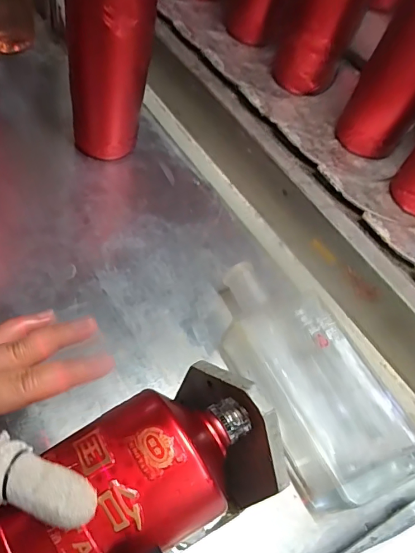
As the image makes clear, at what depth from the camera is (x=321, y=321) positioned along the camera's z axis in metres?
0.41

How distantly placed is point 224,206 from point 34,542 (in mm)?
423

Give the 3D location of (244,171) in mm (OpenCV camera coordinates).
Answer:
(39, -127, 609)

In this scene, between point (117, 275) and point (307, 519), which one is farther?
point (117, 275)

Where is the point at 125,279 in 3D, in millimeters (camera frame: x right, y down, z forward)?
(-85, 6, 438)

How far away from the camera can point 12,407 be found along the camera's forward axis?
206 millimetres

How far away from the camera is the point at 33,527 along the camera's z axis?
194 mm

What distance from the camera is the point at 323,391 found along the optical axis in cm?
36.1

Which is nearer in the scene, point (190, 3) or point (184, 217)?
point (184, 217)

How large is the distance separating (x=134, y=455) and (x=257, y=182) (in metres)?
0.45

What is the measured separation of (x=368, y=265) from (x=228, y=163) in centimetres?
24.9

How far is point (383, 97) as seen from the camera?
21.91 inches

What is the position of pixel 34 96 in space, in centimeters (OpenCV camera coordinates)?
(-22.9, -22.7, 58.4)

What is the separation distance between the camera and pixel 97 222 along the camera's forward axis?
0.48 metres

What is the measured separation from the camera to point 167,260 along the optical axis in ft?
1.54

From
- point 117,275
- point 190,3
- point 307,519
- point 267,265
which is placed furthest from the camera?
point 190,3

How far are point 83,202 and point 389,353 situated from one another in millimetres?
370

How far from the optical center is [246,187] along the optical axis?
61.4 centimetres

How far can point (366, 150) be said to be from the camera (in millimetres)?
590

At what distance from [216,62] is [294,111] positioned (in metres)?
0.13

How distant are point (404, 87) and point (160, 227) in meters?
0.29

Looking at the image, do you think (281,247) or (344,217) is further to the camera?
(281,247)

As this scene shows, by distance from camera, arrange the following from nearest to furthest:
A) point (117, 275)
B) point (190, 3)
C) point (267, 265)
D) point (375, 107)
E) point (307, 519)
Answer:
1. point (307, 519)
2. point (117, 275)
3. point (267, 265)
4. point (375, 107)
5. point (190, 3)
